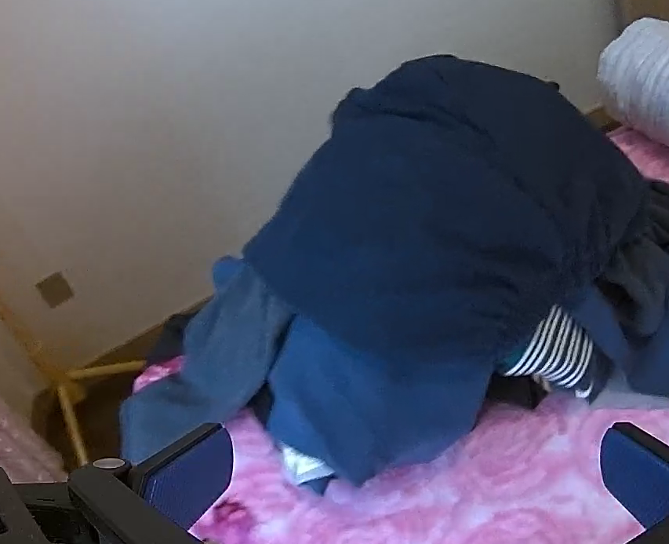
What's the distance to the surface at column 510, row 133 from the camera position in centimetres?

45.6 cm

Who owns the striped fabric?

Can't tell from the photo.

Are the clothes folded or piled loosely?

They are piled loosely in a heap.

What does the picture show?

A heap of mostly dark blue clothes lies on a pink patterned cover beside a pale wall, with two gripper fingers at the bottom of the view.

how much further is the surface at column 458, row 352 than the surface at column 184, row 502 from the cam
In centimetres, please.

30.1 cm

